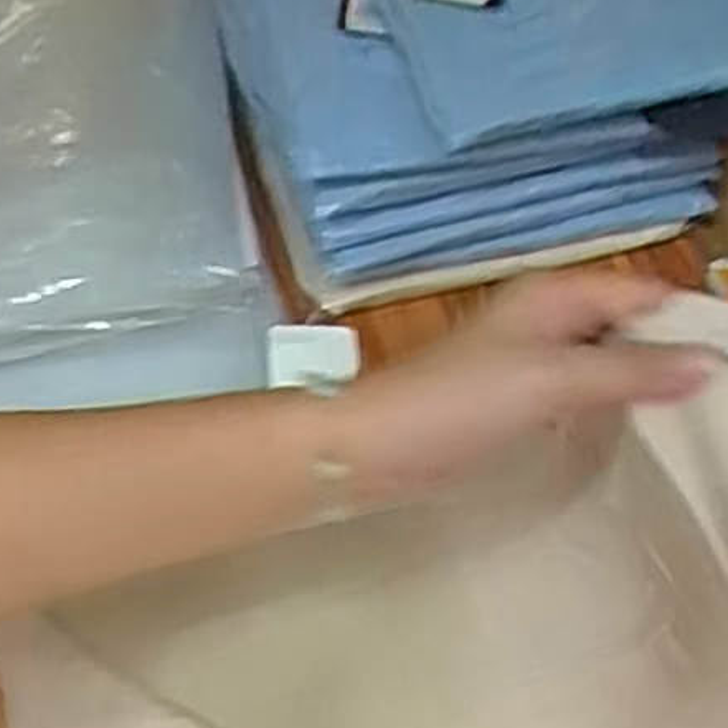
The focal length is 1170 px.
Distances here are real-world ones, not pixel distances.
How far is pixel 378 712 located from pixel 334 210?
0.239 meters

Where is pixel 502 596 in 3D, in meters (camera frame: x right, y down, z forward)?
(0.060, 0.102, 0.510)

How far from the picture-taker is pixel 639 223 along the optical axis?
2.140 ft

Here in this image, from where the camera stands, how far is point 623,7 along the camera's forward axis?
597 mm

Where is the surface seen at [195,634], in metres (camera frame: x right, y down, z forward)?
(-0.075, 0.120, 0.507)

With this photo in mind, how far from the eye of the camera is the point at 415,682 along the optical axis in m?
0.495

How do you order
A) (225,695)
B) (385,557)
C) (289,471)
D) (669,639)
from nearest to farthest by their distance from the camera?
(289,471), (669,639), (225,695), (385,557)

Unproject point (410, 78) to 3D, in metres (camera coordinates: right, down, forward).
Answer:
(0.021, -0.136, 0.576)

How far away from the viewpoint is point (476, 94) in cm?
55.7

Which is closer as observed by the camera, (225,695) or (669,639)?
(669,639)

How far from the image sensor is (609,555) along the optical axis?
0.464 meters

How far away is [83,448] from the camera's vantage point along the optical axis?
0.360 metres

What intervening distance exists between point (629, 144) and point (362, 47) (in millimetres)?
141

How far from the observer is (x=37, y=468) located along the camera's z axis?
1.150 ft

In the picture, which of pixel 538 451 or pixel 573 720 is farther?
pixel 538 451

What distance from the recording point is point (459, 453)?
389 mm

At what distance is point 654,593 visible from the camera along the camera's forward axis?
0.442 metres

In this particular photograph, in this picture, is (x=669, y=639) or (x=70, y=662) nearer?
(x=669, y=639)

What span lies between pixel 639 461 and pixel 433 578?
124 mm

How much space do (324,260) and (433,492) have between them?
13.9cm

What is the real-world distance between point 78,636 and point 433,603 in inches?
6.27

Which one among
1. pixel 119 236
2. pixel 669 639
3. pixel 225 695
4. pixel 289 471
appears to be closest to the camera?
pixel 289 471

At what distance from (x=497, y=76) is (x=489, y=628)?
25.2 centimetres
